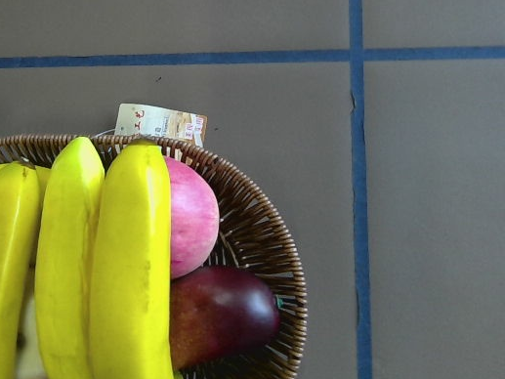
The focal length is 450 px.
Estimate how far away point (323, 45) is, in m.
0.362
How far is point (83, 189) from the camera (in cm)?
28.1
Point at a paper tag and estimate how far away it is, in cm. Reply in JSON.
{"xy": [144, 119], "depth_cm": 36.2}
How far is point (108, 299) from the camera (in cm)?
23.0
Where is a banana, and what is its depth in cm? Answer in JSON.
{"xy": [130, 280], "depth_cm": 22.8}
